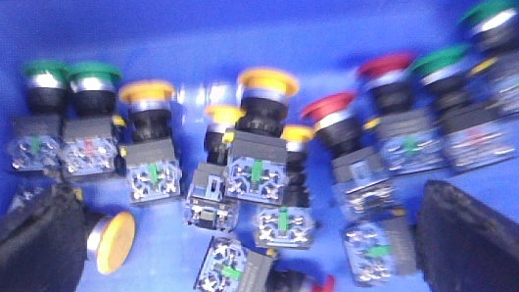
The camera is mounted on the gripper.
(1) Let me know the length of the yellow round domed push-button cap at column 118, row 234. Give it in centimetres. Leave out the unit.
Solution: 3.8
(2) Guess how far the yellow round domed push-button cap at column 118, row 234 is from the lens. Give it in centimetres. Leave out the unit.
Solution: 29.5
